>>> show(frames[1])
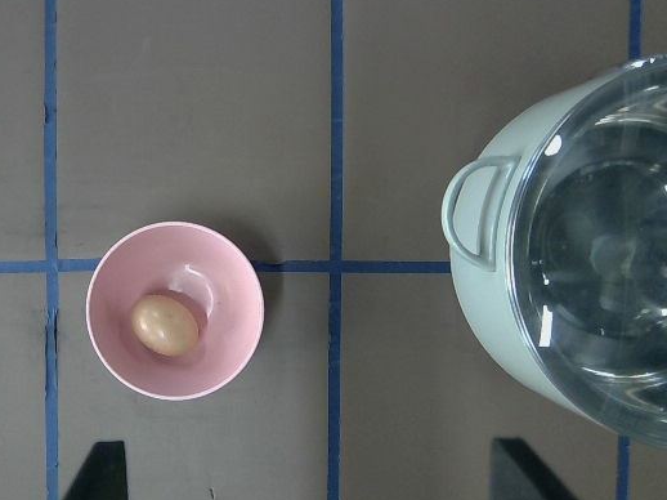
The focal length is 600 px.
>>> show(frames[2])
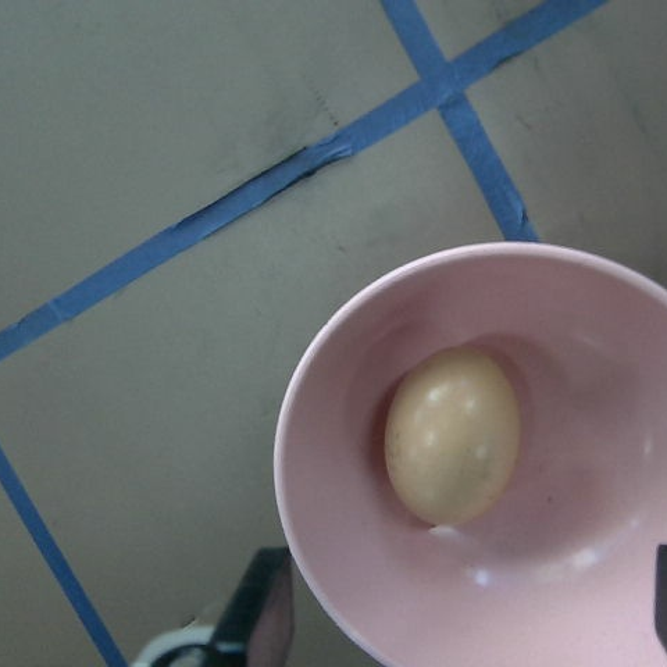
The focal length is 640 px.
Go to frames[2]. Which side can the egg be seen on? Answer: Right.
